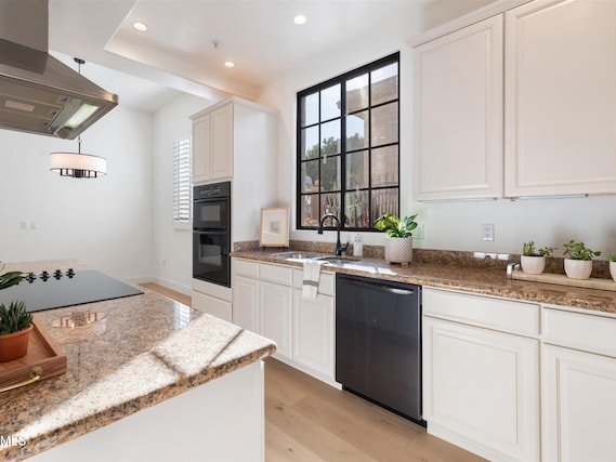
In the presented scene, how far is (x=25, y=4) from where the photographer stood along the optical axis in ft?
5.19

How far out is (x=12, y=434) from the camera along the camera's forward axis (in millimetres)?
501

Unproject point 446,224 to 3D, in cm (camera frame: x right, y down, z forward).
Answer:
(103, -5, 242)

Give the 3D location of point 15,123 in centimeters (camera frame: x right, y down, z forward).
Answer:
(-163, -60, 170)

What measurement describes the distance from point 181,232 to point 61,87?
413cm

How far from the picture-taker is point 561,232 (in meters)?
1.98

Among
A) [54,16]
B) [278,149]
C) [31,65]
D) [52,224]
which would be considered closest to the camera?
[31,65]

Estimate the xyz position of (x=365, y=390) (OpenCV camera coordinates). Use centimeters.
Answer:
(38, 106, 213)

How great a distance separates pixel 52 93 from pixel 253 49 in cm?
211

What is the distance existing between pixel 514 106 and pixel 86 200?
608 cm

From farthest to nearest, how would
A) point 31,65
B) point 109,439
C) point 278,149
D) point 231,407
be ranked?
point 278,149 → point 31,65 → point 231,407 → point 109,439

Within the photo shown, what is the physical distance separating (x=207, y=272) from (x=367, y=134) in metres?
2.23

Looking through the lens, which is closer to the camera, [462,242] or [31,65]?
[31,65]

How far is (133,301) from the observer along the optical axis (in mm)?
1344

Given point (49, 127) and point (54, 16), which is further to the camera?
point (54, 16)

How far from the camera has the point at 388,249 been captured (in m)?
2.35

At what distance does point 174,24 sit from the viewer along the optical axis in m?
2.65

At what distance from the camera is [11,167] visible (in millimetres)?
4596

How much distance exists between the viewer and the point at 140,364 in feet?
2.49

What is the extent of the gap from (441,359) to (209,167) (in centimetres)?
287

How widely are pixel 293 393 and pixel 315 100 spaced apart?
281 cm

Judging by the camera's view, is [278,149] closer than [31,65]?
No

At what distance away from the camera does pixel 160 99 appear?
5312mm
